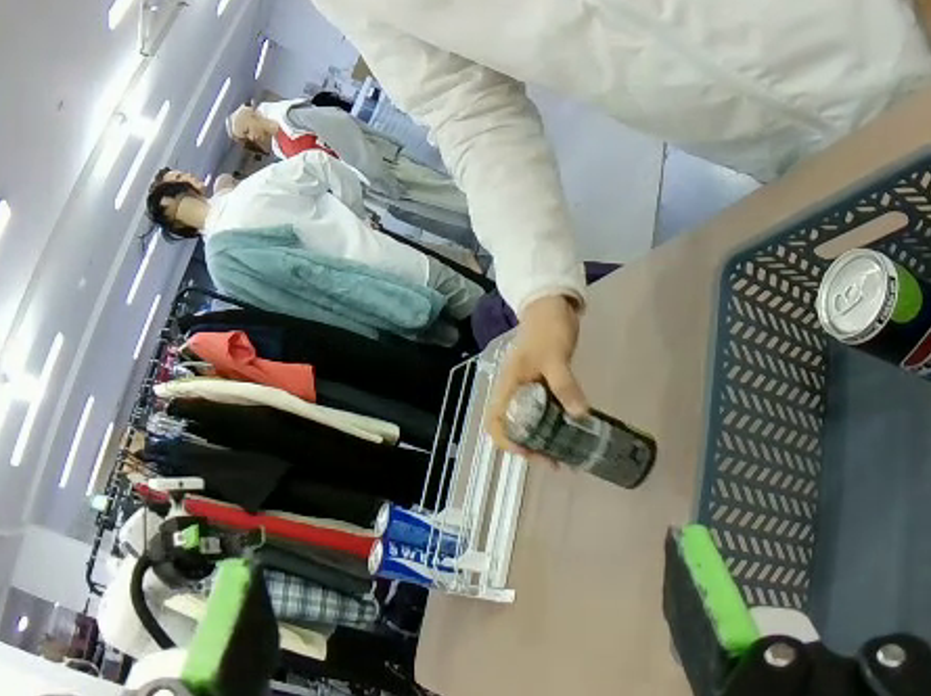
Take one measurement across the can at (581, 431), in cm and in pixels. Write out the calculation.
Physical span ≈ 5.2 cm
Edge pixels: (567, 463), (591, 412)
Apparent span = √((591 − 567)² + (463 − 412)²) = 56 px
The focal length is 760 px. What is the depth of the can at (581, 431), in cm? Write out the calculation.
Distance = focal length × physical span / apparent span = 760 × 5.2 / 56 = 70.6 cm
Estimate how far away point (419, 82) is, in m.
0.742
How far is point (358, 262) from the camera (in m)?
2.078
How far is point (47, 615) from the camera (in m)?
3.907
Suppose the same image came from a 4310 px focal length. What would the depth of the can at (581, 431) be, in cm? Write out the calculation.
Distance = focal length × physical span / apparent span = 4310 × 5.2 / 56 = 400.2 cm
